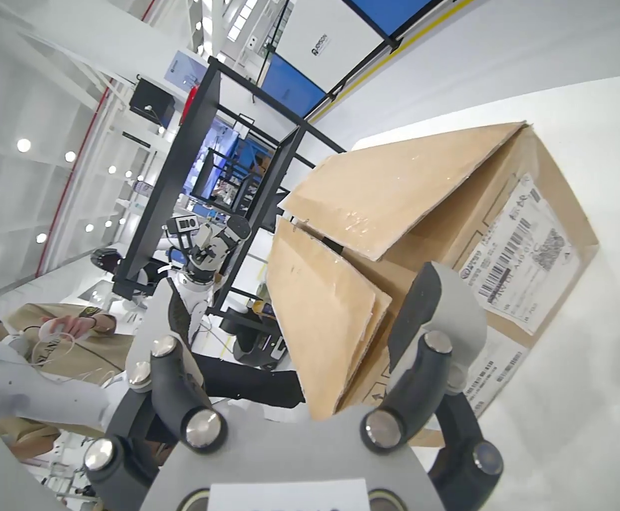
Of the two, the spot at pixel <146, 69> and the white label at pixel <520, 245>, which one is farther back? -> the spot at pixel <146, 69>
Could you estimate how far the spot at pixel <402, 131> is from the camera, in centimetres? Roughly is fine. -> roughly 55 centimetres
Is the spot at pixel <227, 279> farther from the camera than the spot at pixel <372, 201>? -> yes
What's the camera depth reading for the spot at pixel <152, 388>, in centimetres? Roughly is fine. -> roughly 7 centimetres
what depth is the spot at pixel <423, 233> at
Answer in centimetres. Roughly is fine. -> roughly 17 centimetres
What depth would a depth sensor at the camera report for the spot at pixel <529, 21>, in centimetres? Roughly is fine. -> roughly 107 centimetres
